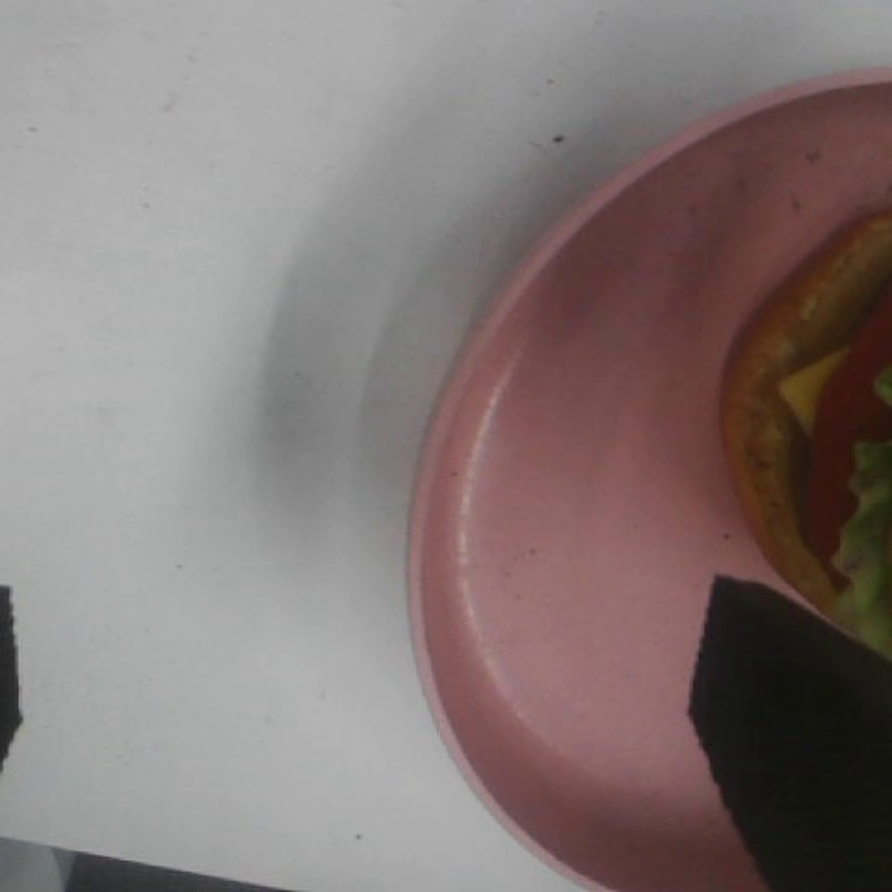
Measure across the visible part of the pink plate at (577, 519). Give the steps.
Physical span ≈ 17.9 cm
Opposite edges: (542, 858), (745, 102)
Apparent span = √((745 − 542)² + (858 − 102)²) = 783 px
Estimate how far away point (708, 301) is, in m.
0.226
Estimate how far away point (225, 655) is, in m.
0.240
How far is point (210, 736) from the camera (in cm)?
24.4
